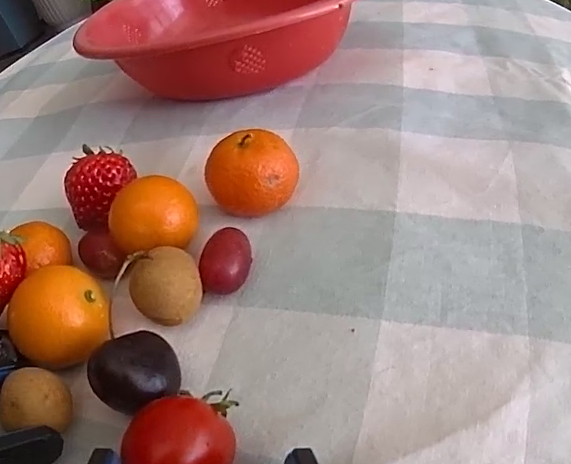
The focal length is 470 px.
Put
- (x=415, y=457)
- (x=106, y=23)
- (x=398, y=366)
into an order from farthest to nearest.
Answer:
(x=106, y=23)
(x=398, y=366)
(x=415, y=457)

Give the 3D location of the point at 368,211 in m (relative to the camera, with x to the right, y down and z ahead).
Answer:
(0.035, -0.009, 0.196)

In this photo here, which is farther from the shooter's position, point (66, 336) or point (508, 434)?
point (66, 336)

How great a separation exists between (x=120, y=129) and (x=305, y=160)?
129 mm

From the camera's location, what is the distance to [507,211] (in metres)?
0.185

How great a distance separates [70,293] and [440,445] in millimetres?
132

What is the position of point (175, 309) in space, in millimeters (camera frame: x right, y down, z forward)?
(-38, 27, 159)

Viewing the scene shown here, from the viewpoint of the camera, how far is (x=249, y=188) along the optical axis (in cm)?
18.9

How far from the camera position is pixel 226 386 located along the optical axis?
14.9cm

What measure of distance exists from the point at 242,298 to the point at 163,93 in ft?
0.525

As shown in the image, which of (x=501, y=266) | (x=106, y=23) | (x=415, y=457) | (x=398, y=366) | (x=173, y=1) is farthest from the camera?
(x=173, y=1)

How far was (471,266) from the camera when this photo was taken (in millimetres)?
169

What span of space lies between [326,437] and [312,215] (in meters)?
0.096

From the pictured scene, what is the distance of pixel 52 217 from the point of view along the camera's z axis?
0.234 metres

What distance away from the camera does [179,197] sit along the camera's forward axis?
18.1 cm

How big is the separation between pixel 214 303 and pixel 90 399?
0.059m

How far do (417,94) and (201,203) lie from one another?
0.139 metres

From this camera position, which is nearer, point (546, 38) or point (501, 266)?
point (501, 266)

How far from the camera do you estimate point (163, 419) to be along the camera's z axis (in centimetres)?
11.1

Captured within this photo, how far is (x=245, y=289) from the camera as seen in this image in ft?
0.581

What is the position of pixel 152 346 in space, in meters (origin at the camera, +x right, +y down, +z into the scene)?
(-0.043, 0.036, 0.143)

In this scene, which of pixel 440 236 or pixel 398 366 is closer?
pixel 398 366

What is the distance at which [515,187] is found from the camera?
7.63 inches
